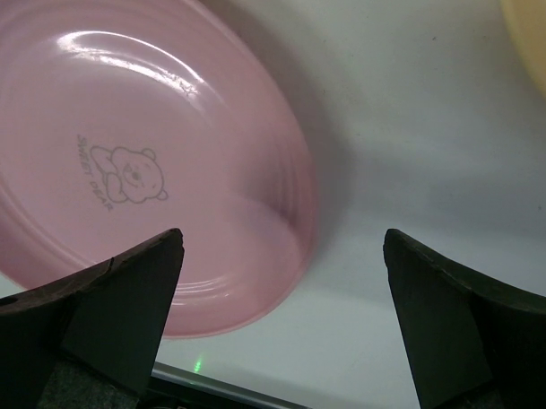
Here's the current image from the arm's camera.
Operator: Which side edge, left or right, would the yellow plate at (536, 4) leave the frame through if it took the longest horizontal path out?
Robot: left
Operator: In standard image coordinates, is the x value of the pink plate at (146, 126) less than half the image width?
Robot: yes
